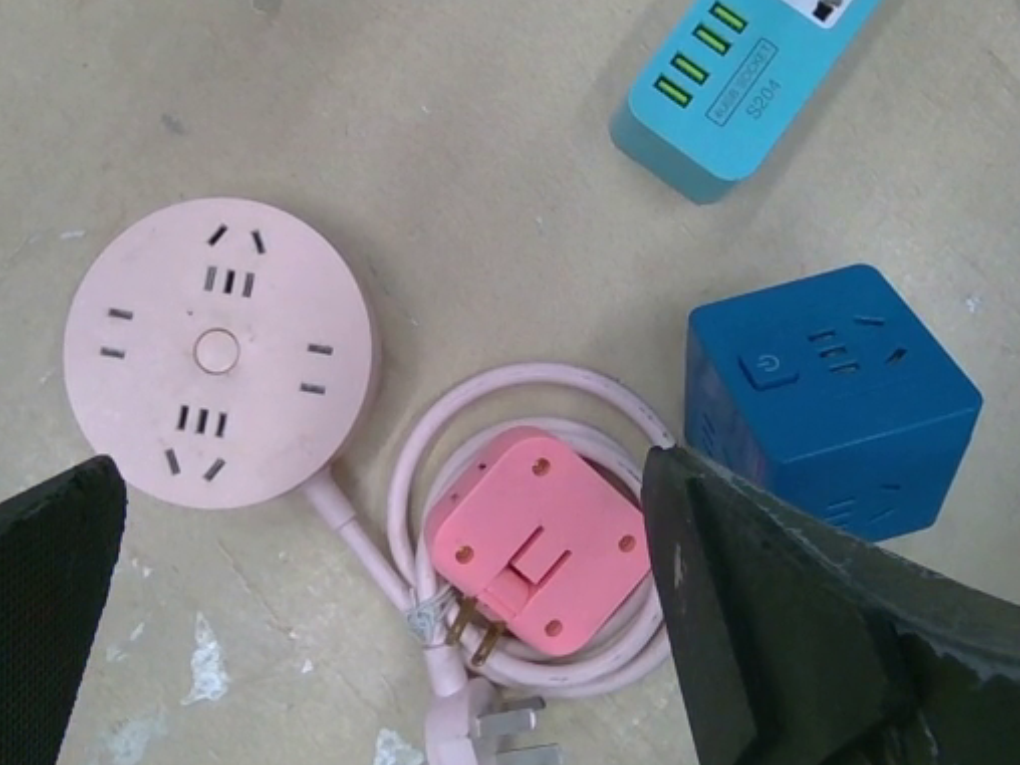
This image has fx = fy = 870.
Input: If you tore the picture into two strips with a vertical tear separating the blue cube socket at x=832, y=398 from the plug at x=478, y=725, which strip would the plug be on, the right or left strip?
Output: Left.
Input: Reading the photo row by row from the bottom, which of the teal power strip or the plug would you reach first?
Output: The plug.
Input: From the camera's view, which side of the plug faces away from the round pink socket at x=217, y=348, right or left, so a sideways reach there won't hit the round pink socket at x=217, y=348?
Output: Right.
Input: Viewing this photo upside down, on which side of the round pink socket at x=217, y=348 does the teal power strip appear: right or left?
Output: Left.
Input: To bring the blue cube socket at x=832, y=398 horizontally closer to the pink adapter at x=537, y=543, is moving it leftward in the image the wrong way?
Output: No.
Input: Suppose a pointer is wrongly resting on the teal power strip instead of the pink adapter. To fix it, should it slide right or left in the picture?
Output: Left.
